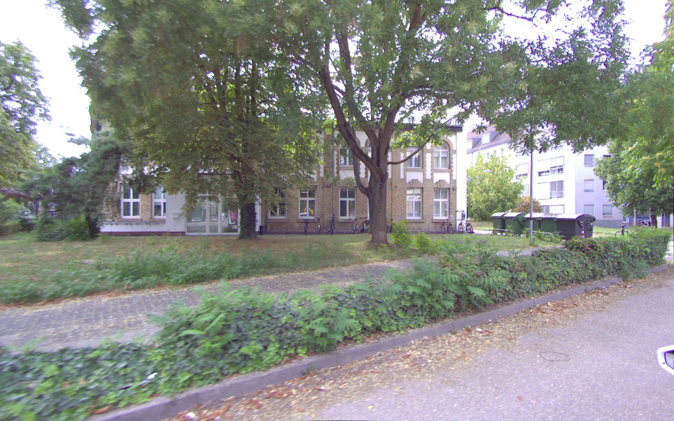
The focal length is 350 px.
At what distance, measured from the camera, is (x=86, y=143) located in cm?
1585

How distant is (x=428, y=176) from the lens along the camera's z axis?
25.8 meters

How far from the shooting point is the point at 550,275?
607 cm

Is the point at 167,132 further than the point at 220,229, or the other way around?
the point at 220,229

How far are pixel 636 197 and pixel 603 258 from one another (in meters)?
28.3

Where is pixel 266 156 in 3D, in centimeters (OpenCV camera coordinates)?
(-257, -189, 1211)

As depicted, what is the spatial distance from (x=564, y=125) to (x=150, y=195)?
2401 centimetres

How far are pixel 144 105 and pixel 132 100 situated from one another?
0.16 m

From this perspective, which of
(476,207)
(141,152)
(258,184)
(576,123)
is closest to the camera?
(576,123)

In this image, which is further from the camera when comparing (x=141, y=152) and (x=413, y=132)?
(x=141, y=152)

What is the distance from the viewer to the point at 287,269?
25.0 ft

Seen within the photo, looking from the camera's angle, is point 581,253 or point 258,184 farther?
point 258,184

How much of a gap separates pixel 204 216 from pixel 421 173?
15.4 m

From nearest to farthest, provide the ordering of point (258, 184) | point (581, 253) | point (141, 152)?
point (581, 253), point (258, 184), point (141, 152)

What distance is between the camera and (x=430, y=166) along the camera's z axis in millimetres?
25842

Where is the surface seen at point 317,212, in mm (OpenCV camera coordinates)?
(-1557, -14, 24641)

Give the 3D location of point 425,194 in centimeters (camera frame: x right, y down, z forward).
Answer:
(637, -135, 2574)

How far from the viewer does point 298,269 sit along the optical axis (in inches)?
297

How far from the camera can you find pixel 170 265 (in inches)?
264

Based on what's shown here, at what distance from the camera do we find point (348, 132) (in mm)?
10134

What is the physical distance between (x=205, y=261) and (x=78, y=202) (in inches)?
503

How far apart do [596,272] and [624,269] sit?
88cm

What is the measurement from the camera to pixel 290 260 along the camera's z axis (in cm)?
840
